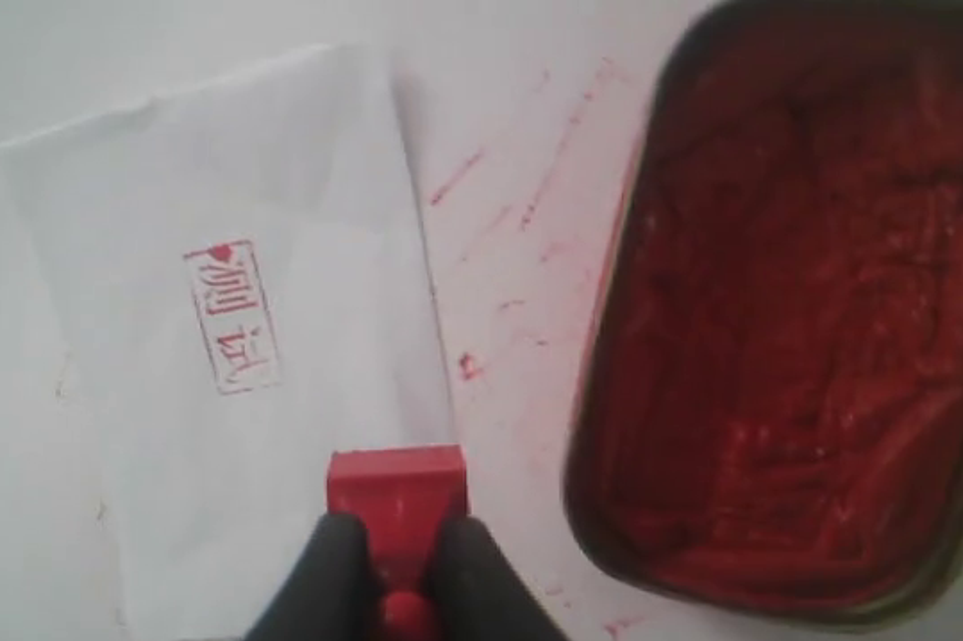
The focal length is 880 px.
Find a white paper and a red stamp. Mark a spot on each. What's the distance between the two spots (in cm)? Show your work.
White paper: at (242, 361), depth ≈ 23.4 cm
Red stamp: at (229, 299), depth ≈ 23.1 cm
Gap in the image plane ≈ 1.7 cm
Depth gap = 23.4 − 23.1 = 0.3 cm
Distance = √(gap in the image plane² + depth gap²) = √(1.7² + 0.3²) = 1.7 cm
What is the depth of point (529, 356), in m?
0.214
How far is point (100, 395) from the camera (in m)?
0.248
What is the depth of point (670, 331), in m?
0.193
